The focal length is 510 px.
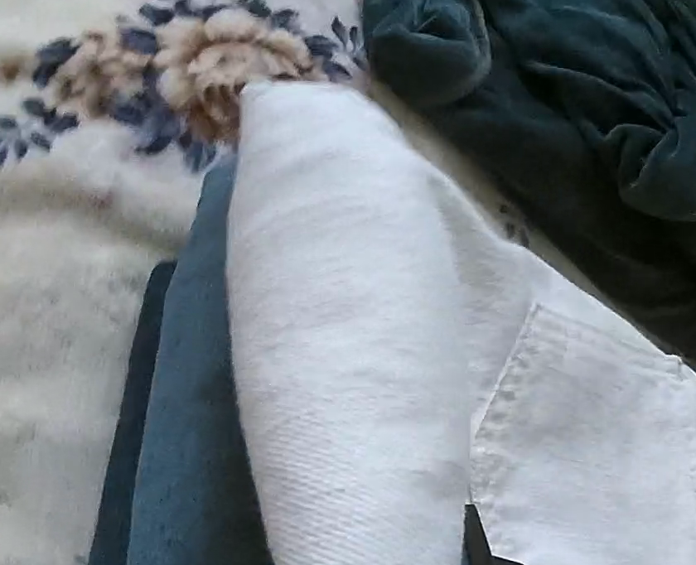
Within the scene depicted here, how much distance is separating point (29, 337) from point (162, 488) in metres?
0.09

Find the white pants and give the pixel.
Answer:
(359, 354)

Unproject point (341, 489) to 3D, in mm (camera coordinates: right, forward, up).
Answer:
(-2, 84, -37)

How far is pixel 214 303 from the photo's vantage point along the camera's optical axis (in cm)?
14.5

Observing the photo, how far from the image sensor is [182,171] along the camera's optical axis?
0.724ft

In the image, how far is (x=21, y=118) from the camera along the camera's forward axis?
181 millimetres

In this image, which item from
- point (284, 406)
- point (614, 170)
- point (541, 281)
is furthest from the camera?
point (614, 170)

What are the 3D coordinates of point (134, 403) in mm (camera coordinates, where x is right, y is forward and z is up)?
(-82, 174, -42)

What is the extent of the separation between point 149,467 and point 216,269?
6.2cm

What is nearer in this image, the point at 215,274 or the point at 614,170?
the point at 215,274

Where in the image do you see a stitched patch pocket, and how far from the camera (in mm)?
[591, 420], 162 mm

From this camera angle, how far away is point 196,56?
0.804 feet

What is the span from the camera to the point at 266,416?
9.7 centimetres

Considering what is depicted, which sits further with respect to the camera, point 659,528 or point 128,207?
point 128,207

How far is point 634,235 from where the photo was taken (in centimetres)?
37.8

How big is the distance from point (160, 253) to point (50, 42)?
0.427 ft

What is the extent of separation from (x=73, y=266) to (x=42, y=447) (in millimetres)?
70

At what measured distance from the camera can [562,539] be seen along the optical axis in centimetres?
13.7

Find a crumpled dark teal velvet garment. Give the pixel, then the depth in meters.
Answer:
(599, 72), 0.346 meters

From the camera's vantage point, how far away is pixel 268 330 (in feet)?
0.35
